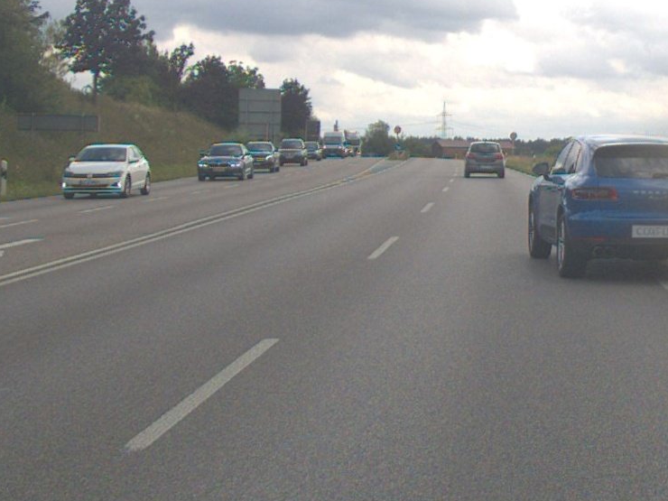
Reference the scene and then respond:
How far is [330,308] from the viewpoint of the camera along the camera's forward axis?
13.6 metres

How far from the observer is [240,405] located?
28.4ft

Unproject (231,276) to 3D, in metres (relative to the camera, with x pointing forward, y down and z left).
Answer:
(17.05, 0.27, 1.14)

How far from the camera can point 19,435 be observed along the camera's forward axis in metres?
8.08

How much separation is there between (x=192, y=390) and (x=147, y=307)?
4.88 meters

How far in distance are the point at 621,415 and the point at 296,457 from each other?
1.98 metres

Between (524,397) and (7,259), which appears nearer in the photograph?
(524,397)

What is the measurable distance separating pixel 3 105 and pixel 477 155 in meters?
19.0

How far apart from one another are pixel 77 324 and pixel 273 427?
16.5ft

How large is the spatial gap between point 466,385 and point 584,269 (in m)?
6.80

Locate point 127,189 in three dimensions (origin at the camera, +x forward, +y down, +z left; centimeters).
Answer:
(4172, -166, 564)

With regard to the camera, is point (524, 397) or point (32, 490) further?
point (524, 397)

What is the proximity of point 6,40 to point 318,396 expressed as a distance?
5462cm

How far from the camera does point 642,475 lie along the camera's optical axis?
6.77 meters

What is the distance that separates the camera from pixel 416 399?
28.8 feet

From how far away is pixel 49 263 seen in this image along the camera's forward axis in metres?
19.3

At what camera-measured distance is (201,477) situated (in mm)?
6853

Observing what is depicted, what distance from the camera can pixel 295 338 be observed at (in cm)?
1144

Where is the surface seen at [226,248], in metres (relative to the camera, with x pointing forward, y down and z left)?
(21.14, -0.03, 1.49)

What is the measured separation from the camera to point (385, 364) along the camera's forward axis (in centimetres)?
1008

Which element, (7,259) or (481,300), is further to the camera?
(7,259)

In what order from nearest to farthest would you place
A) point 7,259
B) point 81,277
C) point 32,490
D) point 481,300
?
point 32,490 → point 481,300 → point 81,277 → point 7,259

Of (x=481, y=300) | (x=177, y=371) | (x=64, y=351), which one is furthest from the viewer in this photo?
(x=481, y=300)
